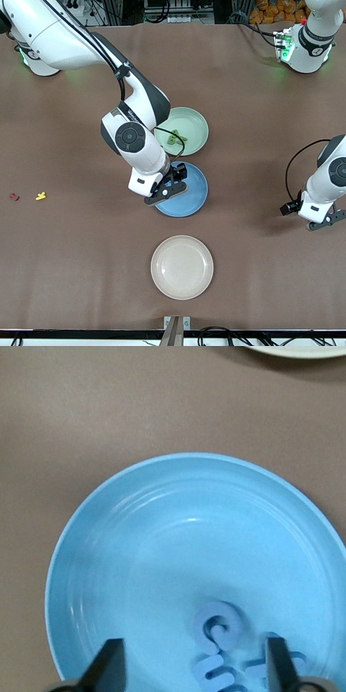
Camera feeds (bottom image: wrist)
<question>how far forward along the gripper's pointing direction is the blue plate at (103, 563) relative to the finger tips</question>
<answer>86 millimeters.</answer>
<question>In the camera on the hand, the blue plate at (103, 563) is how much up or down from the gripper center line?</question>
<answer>Up 19 millimeters.</answer>
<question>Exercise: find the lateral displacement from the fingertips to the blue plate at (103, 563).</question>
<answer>Left 65 millimeters.</answer>
